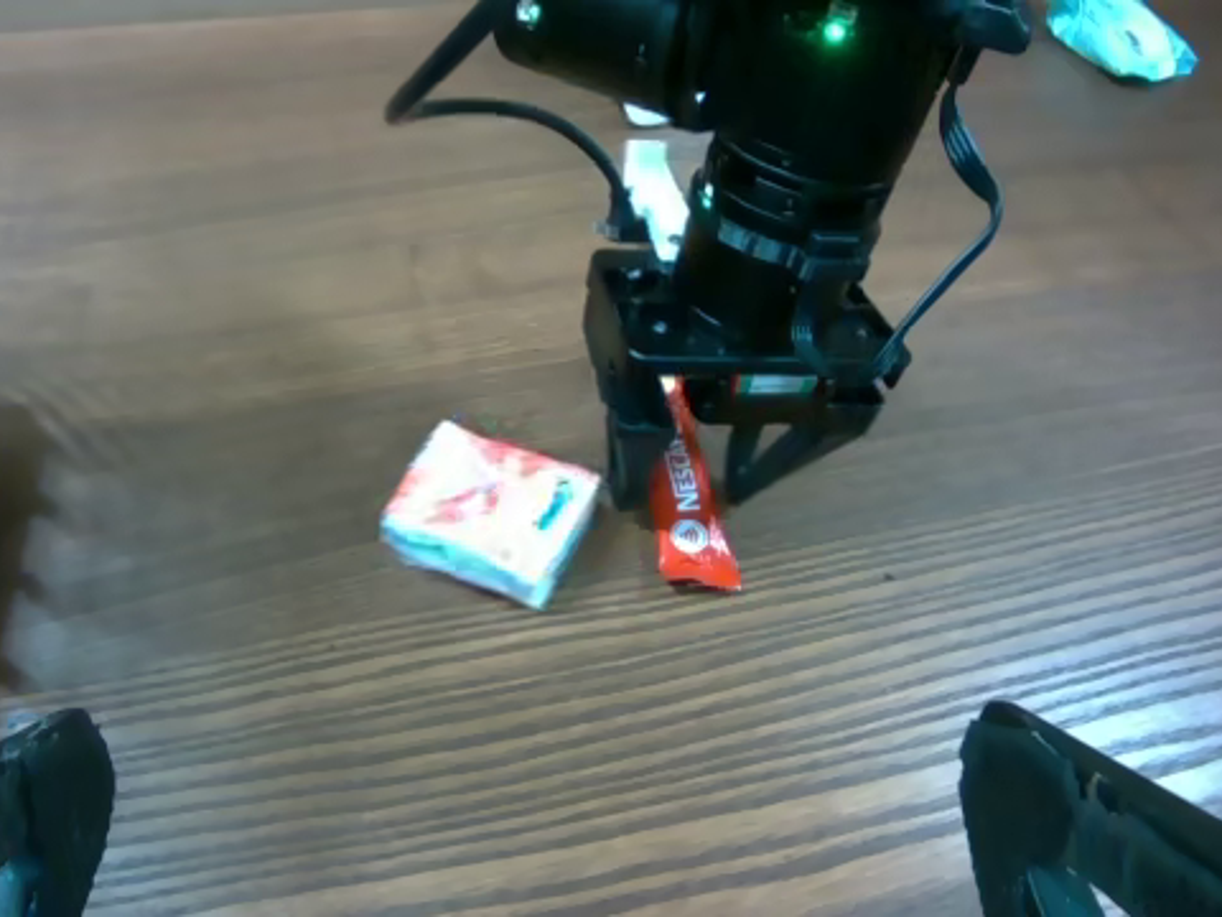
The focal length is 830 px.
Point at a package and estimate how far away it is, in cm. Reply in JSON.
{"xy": [490, 510], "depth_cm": 31.4}
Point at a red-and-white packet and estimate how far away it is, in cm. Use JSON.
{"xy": [693, 546], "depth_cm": 33.0}
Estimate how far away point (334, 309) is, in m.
0.417
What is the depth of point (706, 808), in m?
0.282
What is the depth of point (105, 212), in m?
0.451
